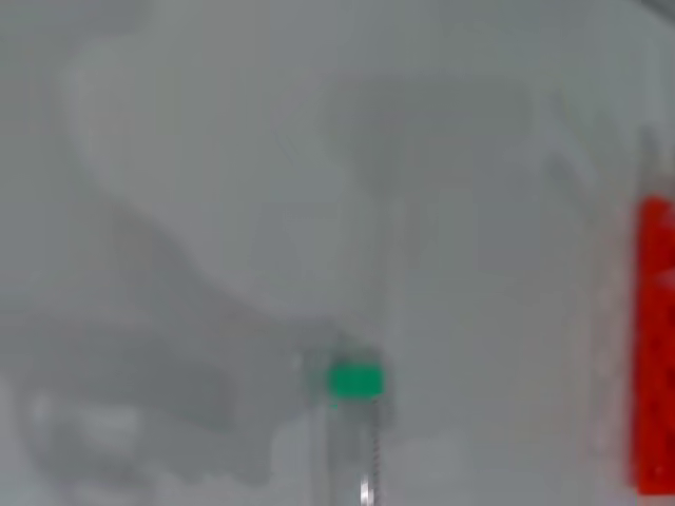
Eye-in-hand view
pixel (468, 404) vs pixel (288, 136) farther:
Pixel (468, 404)
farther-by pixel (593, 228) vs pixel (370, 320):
8.7 cm
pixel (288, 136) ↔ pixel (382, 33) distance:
7.0 cm
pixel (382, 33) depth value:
28.6 cm
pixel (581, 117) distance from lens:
36.2 cm
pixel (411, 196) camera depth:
29.4 cm
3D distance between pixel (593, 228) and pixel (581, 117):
6.2 cm
